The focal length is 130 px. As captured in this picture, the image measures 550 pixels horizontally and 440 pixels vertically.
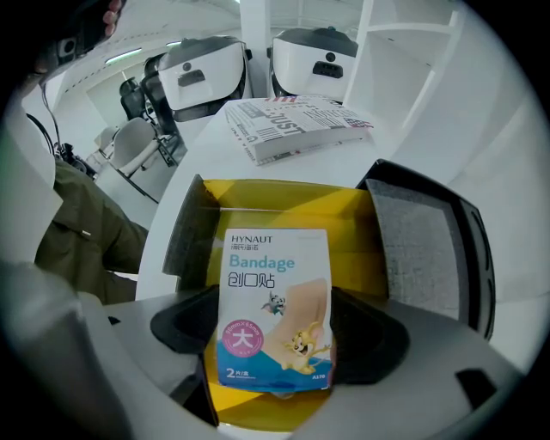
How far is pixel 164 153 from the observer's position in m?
1.214

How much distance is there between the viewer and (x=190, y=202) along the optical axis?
0.298 ft

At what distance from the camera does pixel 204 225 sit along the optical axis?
0.113 metres

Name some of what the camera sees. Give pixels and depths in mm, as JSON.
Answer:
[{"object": "open yellow container", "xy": [283, 206], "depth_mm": 129}, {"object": "small package", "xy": [276, 305], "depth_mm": 84}]

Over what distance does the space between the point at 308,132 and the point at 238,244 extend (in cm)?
16.7

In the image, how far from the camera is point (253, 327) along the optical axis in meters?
0.077

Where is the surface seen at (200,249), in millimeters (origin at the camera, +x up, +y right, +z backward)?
(-27, -69, -107)

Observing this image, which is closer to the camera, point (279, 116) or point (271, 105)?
point (279, 116)

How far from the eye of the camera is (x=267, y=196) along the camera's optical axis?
0.115 metres

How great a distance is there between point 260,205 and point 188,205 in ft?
0.221

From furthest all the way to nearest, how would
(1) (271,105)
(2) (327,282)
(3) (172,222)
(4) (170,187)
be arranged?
1. (1) (271,105)
2. (4) (170,187)
3. (3) (172,222)
4. (2) (327,282)

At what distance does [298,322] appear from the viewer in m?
0.080

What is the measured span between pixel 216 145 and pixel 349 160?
225 mm

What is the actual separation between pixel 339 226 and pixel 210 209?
0.134 meters

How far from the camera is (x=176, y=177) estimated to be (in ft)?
0.548

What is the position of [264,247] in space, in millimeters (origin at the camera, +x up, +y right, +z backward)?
(-22, -9, -101)

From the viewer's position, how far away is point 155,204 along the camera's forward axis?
1.084 m

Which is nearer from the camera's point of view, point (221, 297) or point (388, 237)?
point (388, 237)
